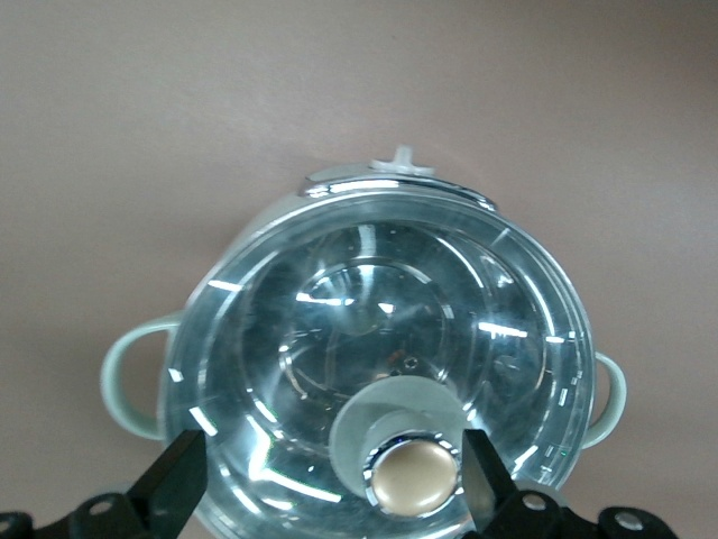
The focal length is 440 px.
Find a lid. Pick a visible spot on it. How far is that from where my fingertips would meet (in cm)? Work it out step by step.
Where the fingertips would meet: at (335, 438), depth: about 16.4 cm
Lid: at (342, 300), depth: about 26.7 cm
Forward = object depth - fingertip depth = 26.7 - 16.4 = 10.3 cm
Right of the fingertips: about -0.2 cm
Down from the fingertips: about -4.6 cm
Distance = sqrt(forward^2 + right^2 + down^2) = sqrt(10.3^2 + (-0.2)^2 + (-4.6)^2) = 11.3 cm
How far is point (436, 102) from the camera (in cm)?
34.1
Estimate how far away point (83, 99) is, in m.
0.31
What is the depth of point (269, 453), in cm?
26.1
